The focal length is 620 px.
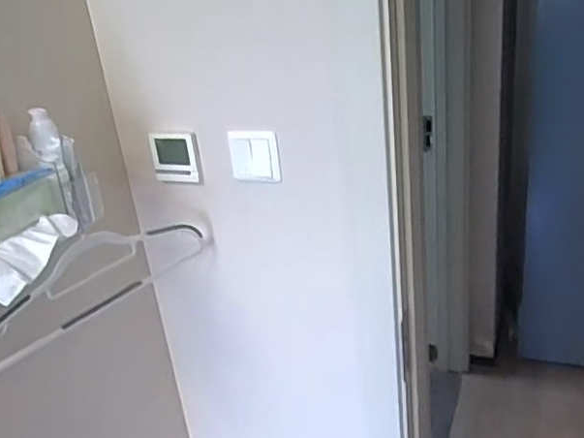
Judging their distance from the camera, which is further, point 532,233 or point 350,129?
point 532,233

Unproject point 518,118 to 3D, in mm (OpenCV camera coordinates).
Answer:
(921, -407, 2511)

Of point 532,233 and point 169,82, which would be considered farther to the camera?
point 532,233

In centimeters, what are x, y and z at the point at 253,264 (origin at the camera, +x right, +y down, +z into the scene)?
(-7.0, 8.1, 110.1)

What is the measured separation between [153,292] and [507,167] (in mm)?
1822

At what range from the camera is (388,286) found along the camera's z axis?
1001 mm

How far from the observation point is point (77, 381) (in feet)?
3.70

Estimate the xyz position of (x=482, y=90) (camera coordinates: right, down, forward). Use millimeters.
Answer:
(622, -419, 2014)

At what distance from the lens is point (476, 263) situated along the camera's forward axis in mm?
2319

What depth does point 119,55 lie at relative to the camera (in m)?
1.02

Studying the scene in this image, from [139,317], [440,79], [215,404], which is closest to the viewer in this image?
[139,317]

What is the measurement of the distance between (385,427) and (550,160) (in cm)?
155.4

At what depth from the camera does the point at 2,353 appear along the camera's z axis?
84.2cm

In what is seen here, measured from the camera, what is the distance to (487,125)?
81.47 inches

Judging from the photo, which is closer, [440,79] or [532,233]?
[440,79]

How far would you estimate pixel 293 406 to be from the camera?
1.24 m

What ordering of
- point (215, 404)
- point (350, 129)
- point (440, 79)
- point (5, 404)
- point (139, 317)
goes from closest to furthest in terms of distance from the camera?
point (350, 129) < point (5, 404) < point (139, 317) < point (215, 404) < point (440, 79)

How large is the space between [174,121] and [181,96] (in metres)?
0.04

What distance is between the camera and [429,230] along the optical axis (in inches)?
89.66

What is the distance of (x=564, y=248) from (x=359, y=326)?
1587 millimetres

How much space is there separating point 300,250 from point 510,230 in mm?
1691

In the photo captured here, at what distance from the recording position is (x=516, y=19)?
2384mm

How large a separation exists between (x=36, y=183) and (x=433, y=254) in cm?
175.7
